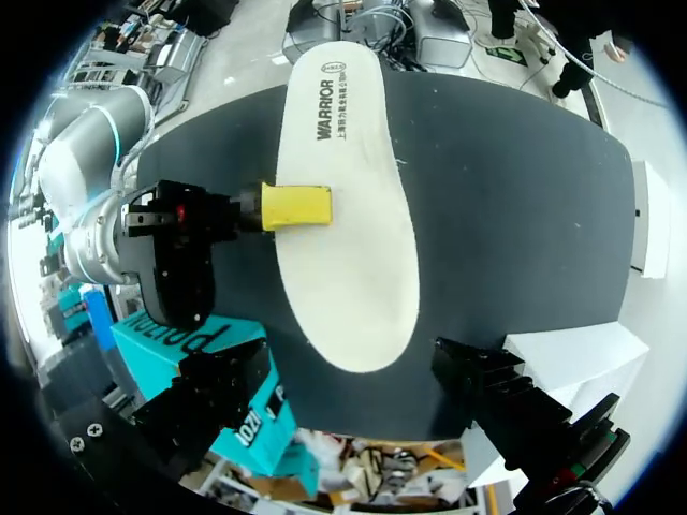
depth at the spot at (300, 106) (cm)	12.1
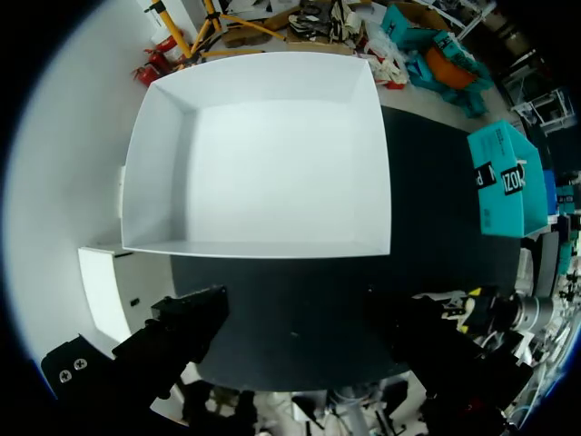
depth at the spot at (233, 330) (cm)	34.5
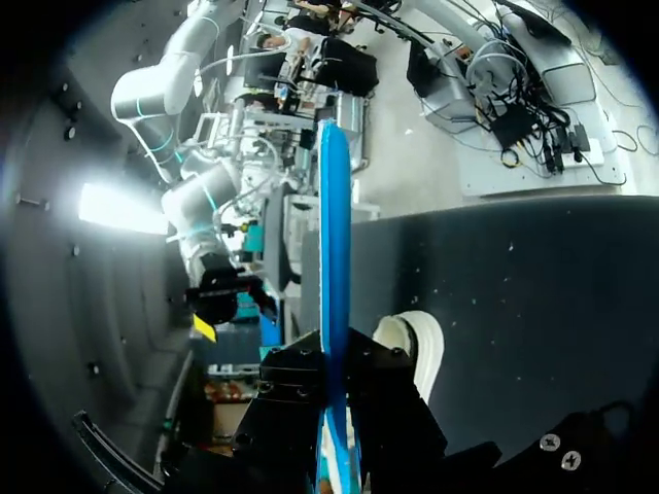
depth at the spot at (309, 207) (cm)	141.7
